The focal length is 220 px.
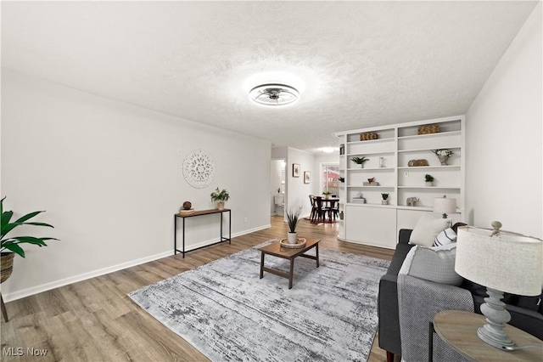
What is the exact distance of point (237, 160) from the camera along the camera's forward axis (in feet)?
17.5

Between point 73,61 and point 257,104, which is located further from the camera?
point 257,104

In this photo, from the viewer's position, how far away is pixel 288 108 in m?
3.50

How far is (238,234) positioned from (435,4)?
491cm

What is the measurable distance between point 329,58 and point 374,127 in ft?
10.2

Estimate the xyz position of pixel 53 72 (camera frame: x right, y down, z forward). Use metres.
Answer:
(-2.35, -1.17, 2.43)

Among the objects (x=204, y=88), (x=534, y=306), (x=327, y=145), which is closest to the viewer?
(x=534, y=306)

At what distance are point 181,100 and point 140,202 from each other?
1.71m

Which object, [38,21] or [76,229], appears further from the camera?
[76,229]

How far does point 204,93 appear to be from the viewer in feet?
9.65

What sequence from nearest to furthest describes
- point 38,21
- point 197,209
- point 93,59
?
point 38,21 → point 93,59 → point 197,209

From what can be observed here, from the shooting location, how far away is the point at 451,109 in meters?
3.55

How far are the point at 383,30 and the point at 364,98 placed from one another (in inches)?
56.4

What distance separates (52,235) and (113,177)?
959 mm

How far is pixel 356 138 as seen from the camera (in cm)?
514

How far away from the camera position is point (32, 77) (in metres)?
2.56

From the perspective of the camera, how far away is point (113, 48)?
6.42 ft

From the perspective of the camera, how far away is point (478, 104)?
2947 millimetres

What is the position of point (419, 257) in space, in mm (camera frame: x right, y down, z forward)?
(1032, 535, 1568)

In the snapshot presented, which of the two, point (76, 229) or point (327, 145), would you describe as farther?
point (327, 145)

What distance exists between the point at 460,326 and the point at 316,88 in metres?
2.49

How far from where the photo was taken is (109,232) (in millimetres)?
3205

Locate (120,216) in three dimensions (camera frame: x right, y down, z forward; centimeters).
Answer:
(-222, 52, 332)
